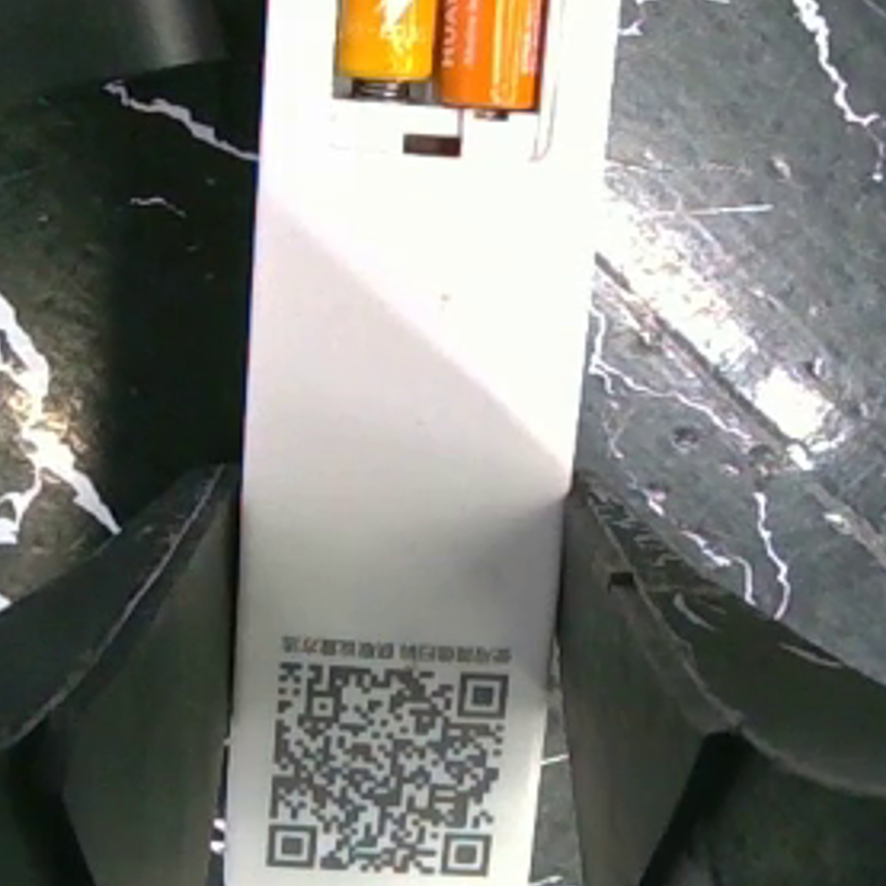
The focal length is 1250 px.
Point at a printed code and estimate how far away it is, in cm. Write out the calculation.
Position in the image: (382, 750)
Edge pixels: (272, 764), (496, 774)
Apparent span = √((496 − 272)² + (774 − 764)²) = 224 px
Real span ≈ 2.4 cm
Depth = focal length × real span / apparent span = 1250 × 2.4 / 224 = 13.4 cm
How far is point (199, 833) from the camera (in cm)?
11.5
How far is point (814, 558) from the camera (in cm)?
16.2
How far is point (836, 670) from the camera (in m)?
0.088
